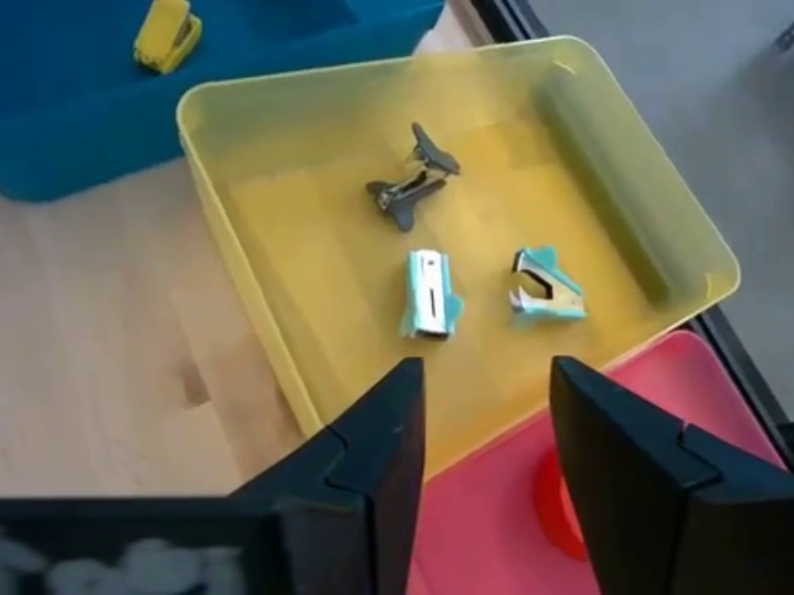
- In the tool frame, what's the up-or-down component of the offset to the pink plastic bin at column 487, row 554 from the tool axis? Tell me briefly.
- Moving 151 mm down aligns it.
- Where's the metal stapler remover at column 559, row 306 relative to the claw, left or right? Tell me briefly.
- Easy: right.
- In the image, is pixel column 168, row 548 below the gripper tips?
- Yes.
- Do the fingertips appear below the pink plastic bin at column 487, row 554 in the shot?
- No.
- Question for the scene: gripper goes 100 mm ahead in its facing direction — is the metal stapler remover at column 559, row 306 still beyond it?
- Yes
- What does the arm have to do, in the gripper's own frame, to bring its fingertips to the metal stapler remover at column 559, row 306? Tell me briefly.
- Move 54 mm right, 60 mm down and 197 mm forward.
